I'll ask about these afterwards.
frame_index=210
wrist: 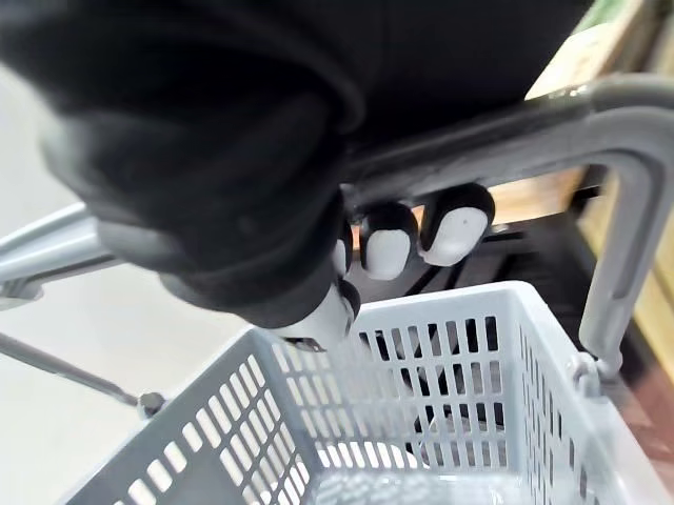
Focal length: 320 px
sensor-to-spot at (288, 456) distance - 35 cm.
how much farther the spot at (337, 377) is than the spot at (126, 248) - 27 cm.
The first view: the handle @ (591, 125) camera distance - 6 cm.
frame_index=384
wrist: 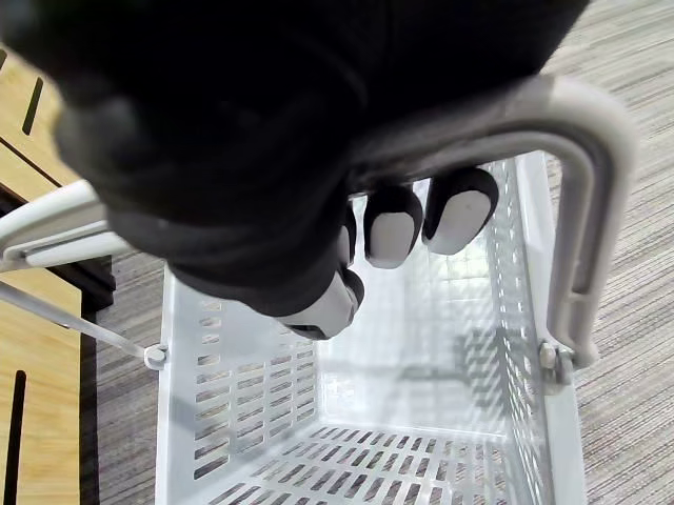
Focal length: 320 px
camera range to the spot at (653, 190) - 59 cm.
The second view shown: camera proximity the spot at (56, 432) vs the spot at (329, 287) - The spot at (329, 287).
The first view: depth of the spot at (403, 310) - 28 cm.
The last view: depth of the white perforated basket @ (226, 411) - 27 cm.
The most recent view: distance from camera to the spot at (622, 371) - 52 cm.
